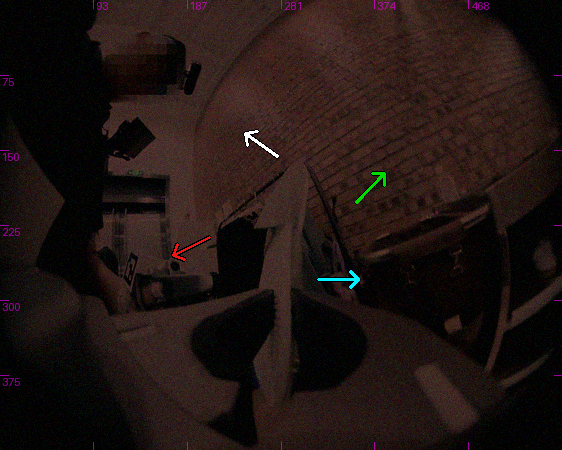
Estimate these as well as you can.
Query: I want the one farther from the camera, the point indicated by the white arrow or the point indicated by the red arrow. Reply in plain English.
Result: The point indicated by the red arrow is more distant.
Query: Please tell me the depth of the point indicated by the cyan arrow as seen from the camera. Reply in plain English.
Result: It's about 44.9 centimetres away.
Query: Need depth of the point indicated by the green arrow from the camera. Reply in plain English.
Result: I'd say 54.8 centimetres.
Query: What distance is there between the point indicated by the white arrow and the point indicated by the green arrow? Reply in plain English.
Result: 139.8 centimetres
